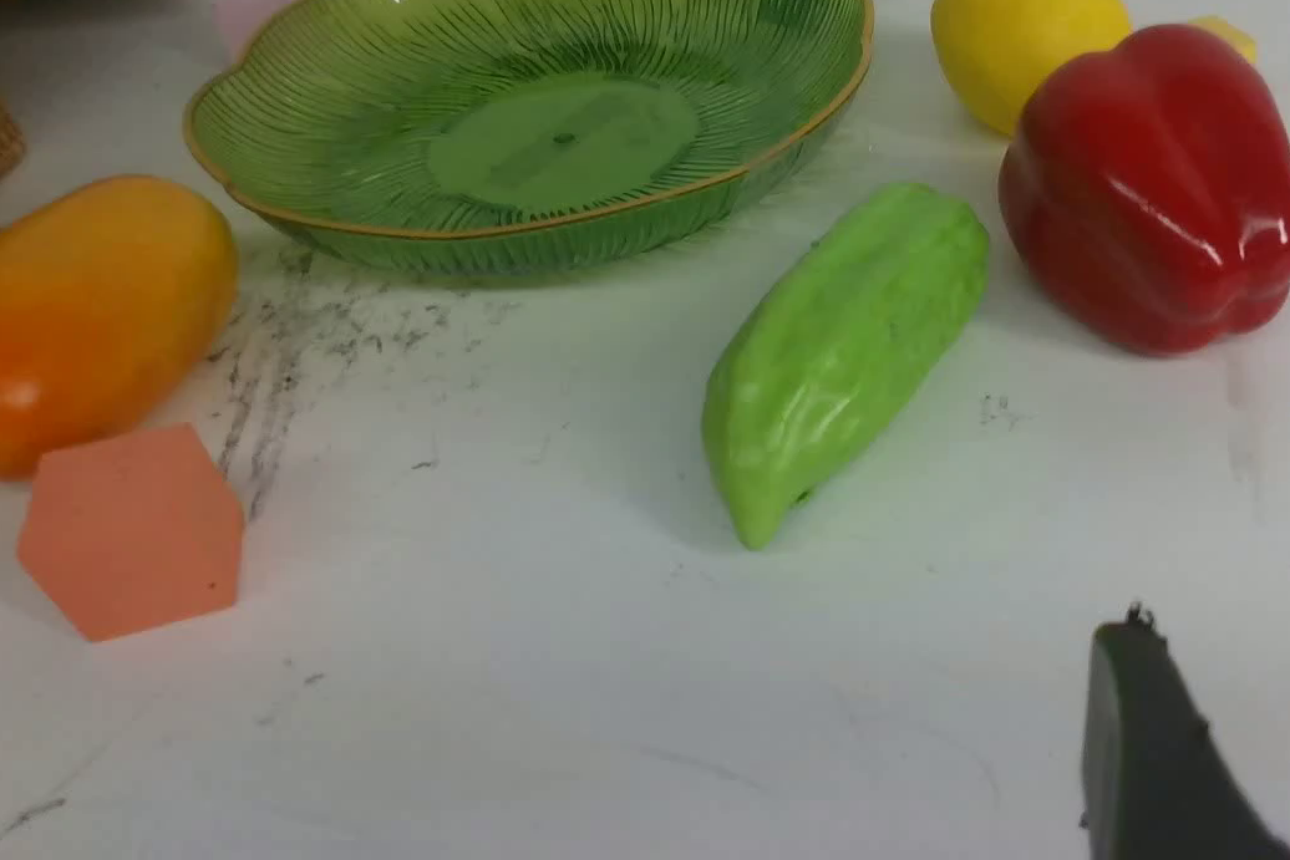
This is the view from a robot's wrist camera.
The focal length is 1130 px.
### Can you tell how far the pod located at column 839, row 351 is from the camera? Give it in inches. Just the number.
10.9

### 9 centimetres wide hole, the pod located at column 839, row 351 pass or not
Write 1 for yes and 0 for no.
1

